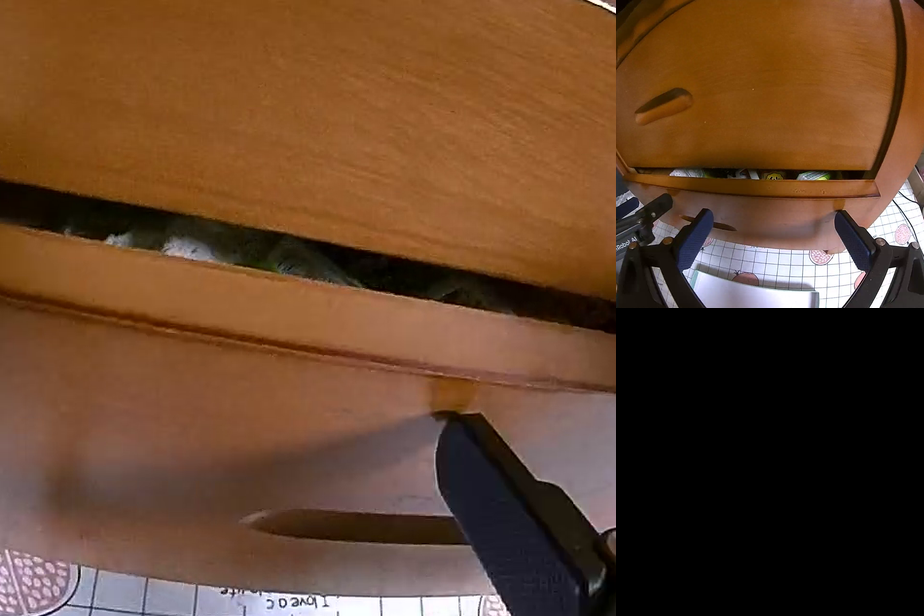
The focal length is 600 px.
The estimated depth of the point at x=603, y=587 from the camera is three inches.
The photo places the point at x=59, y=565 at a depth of twelve inches.
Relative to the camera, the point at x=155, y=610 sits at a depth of twelve inches.
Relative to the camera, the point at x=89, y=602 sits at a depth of twelve inches.
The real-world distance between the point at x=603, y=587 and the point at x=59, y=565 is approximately twelve inches.
